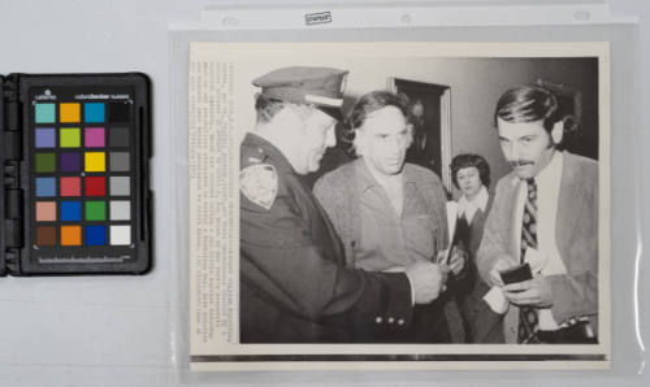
what is distance of the color swatch to the camera
A: 0.46m
B: 0.23m
-> A
Planning a pinch grasp on the color swatch: how wide is it?
A: 0.04m
B: 0.06m
-> B
Is the black-and-white photograph's width under 0.12m?
A: No
B: Yes
-> A
